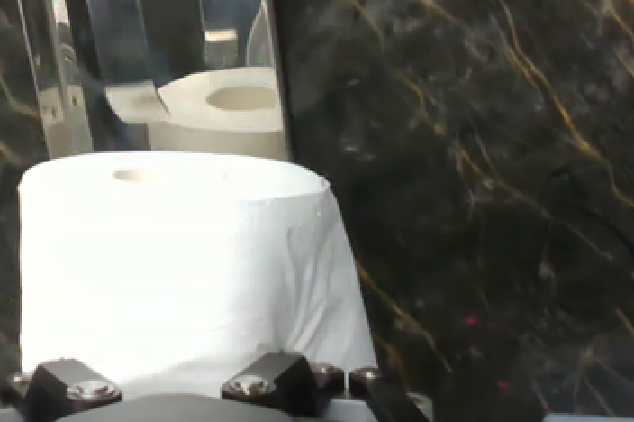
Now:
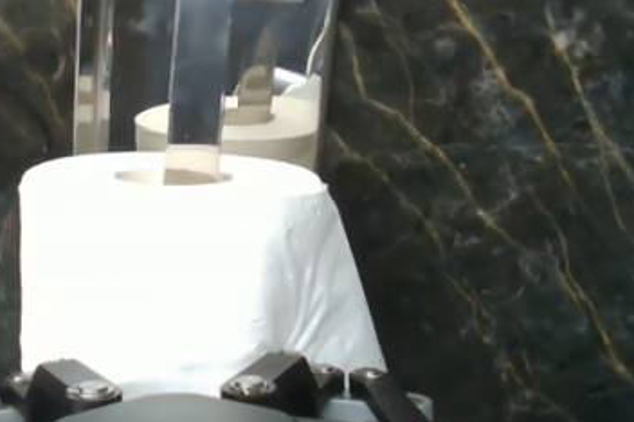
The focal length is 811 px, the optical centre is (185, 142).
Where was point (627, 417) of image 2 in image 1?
[595, 198]
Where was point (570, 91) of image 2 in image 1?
out of view
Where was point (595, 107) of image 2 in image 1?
out of view
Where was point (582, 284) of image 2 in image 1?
[533, 59]
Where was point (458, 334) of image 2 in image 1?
[408, 128]
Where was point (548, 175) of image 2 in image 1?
out of view
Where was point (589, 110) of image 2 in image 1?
out of view
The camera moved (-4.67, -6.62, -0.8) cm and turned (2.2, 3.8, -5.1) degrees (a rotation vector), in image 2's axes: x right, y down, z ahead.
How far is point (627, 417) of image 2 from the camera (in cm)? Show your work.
Match in image 1: (595, 198)
Lens distortion: small
With the camera's turn undone = (595, 198) rotated by (-2.2, -3.8, 5.1) degrees = (523, 260)
Shift in y = 260 - 417 = -157 px
Pixels from centre = 260 - 142 = 118 px
Depth = (focal length * move down - pixels from centre * move ahead) / shift = (811 * (-6.62) - 118 * (-0.8)) / (-157) = (-5368.82 - (-94.4)) / (-157) = -5274.42 / (-157) = 33.6 cm
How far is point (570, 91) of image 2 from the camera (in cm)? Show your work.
Match in image 1: out of view, so can't triangulate
Depth by eye ≈ 32.0 cm
